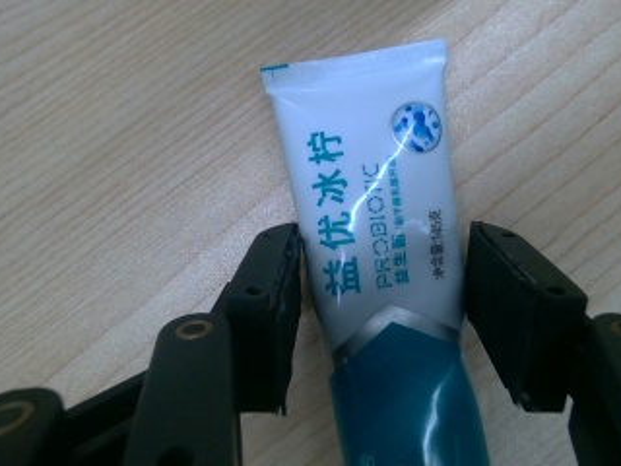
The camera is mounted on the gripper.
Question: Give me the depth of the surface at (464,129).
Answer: 110 mm.

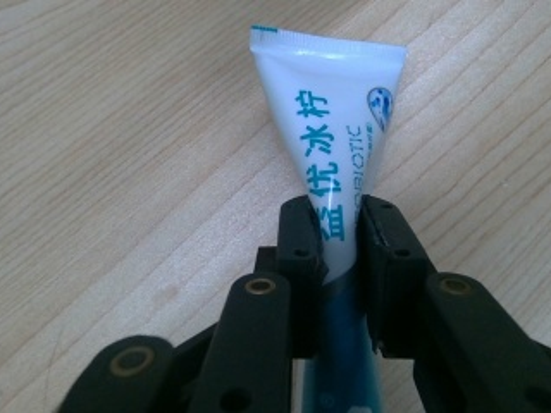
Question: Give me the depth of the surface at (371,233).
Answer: 84 mm.

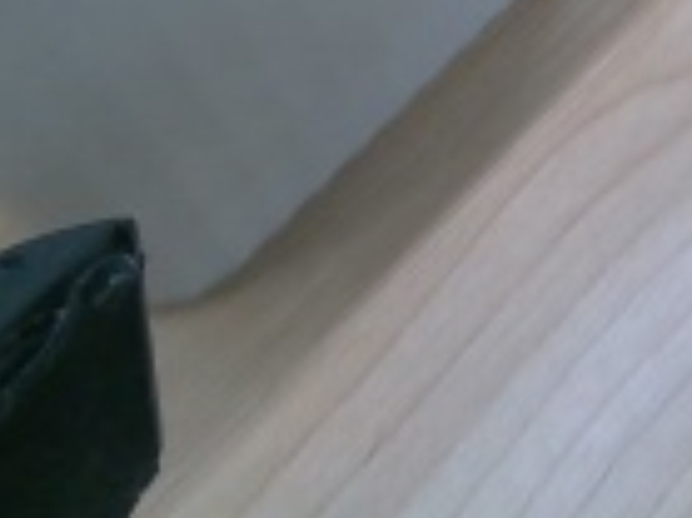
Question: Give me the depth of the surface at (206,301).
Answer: 221 mm.

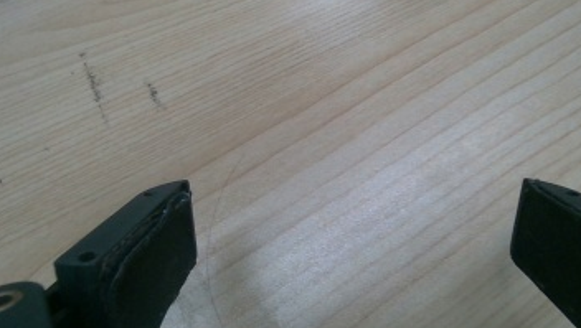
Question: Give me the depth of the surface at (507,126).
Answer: 130 mm.

